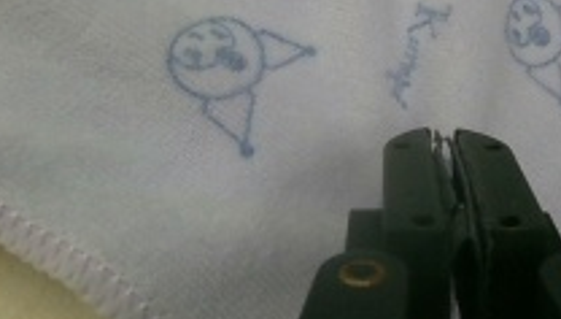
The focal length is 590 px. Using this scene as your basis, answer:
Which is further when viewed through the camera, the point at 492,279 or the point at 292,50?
the point at 292,50

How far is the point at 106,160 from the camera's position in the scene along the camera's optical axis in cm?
10.6

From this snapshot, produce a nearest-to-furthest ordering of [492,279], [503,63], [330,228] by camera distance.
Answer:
[492,279] < [330,228] < [503,63]

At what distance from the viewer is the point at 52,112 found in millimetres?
108

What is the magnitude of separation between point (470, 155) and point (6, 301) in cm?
7.6

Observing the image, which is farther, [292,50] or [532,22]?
[532,22]

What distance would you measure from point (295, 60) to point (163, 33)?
26 mm

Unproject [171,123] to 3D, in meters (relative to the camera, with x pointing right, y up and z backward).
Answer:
(-0.020, 0.007, -0.113)

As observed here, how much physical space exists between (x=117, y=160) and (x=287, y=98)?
33 mm

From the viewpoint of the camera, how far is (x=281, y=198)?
10.8 cm

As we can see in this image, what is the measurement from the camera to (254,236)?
0.102m

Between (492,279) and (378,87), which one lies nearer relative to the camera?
(492,279)

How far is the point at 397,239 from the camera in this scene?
0.252ft

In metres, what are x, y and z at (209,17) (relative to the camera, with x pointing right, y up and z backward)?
(-0.014, 0.029, -0.124)

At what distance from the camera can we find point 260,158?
0.111 metres

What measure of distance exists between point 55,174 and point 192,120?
0.081 ft

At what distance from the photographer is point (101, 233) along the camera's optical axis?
10.0cm

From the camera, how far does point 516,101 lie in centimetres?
13.3

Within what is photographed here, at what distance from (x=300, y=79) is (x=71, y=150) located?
0.145ft

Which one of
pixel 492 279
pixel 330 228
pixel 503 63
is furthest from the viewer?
pixel 503 63

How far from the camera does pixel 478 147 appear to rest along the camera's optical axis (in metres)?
0.093

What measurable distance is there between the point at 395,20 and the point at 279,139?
4.4 centimetres

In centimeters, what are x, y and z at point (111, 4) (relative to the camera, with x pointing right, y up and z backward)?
(-3.2, 3.0, -12.1)
